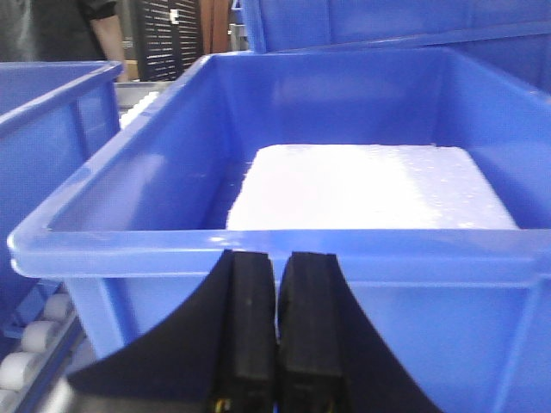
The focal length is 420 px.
Depth of the spot at (176, 102) from the viewer, in centimeters? Just the number. -> 40.9
Find the depth of the spot at (291, 92). Answer in centimeters. Just the number. -> 61.3
How far away does the spot at (93, 175) sit from the point where this was shot, in centimeters? Just the number. -> 25.0
Find the distance between the spot at (542, 245) and the spot at (174, 251). Answer in centimeters. Just the number. -> 15.0
Find the depth of the spot at (548, 114). Answer in centimeters. Just the number. -> 33.0
does the spot at (434, 396) exceed 60 centimeters in distance from the camera
(yes/no) -> no
How far is the spot at (174, 251) from me, looking through this camera, in centimeters? Just the number. -> 17.9
